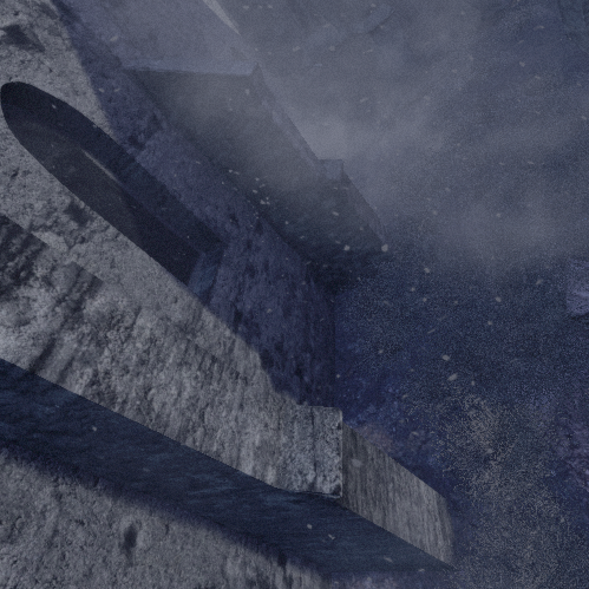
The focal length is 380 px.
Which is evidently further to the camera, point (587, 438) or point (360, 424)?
point (360, 424)

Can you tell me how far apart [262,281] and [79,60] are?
3435mm

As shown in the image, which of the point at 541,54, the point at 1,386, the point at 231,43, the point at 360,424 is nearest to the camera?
the point at 1,386

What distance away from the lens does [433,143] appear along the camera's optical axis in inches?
304

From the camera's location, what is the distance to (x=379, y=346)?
553cm

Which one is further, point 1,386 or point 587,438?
point 587,438

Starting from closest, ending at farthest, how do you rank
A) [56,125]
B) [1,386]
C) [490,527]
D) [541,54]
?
[1,386] → [490,527] → [56,125] → [541,54]

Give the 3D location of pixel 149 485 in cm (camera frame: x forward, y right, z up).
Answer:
(280, -107, -140)

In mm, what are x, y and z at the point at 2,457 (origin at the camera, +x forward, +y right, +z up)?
(2344, -1823, -1011)

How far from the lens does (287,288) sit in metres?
5.96

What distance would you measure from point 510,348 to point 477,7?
422 inches

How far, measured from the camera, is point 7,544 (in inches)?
87.8

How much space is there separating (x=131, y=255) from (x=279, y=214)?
9.52 feet

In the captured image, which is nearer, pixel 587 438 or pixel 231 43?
pixel 587 438

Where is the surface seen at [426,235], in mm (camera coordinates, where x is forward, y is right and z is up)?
(6600, 2281, 1040)

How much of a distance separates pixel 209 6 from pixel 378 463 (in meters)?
10.3

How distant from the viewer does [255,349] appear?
4.76 metres

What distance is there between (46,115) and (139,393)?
3466mm

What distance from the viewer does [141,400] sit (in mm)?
2042

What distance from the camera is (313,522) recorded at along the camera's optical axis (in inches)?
121

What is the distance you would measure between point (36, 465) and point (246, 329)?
261 centimetres

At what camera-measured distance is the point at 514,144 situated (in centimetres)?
645

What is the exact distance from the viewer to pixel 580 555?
10.3ft
